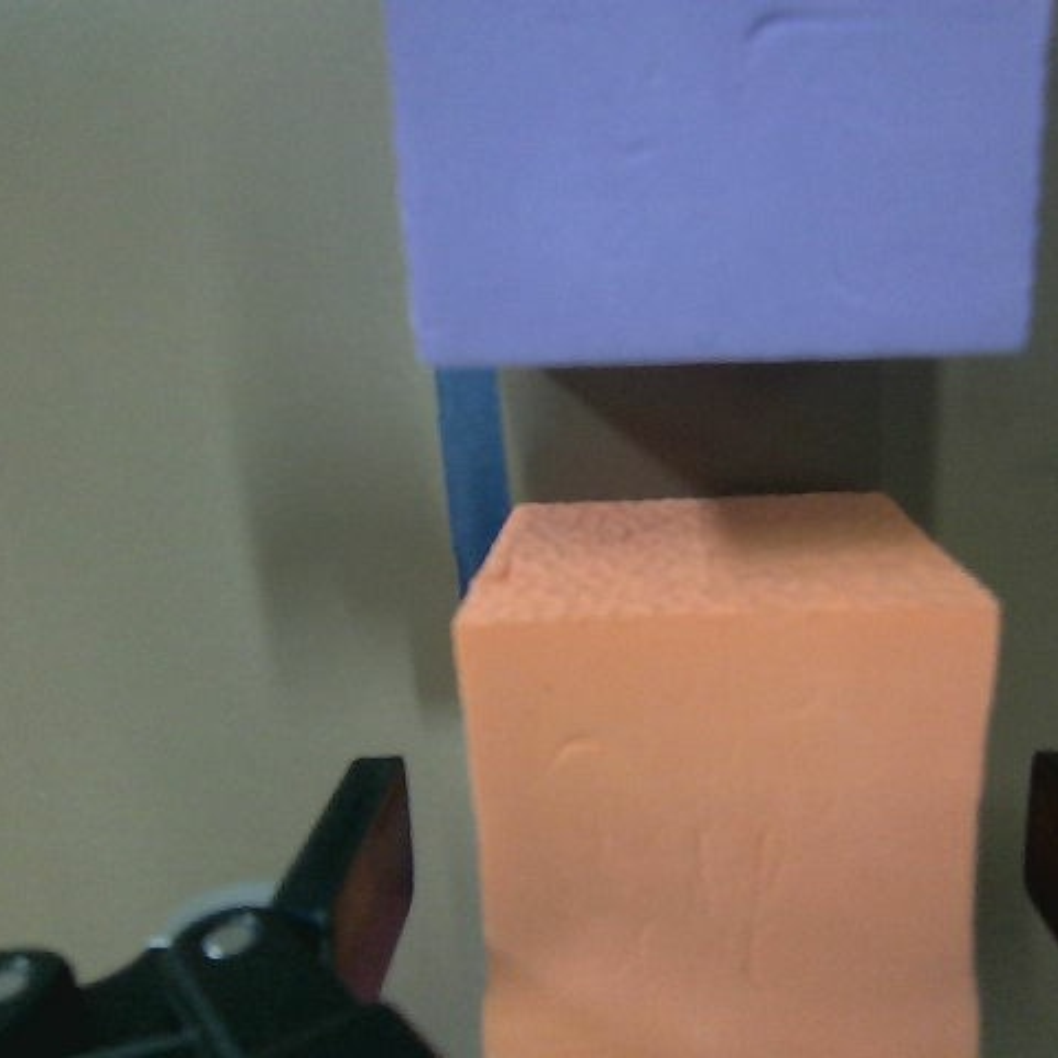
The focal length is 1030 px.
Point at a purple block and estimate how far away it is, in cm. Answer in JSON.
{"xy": [649, 181], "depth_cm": 9.6}
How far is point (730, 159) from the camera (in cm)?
9.5
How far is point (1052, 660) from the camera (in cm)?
17.2
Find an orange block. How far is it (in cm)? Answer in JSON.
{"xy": [726, 695], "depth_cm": 11.1}
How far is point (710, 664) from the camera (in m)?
0.111
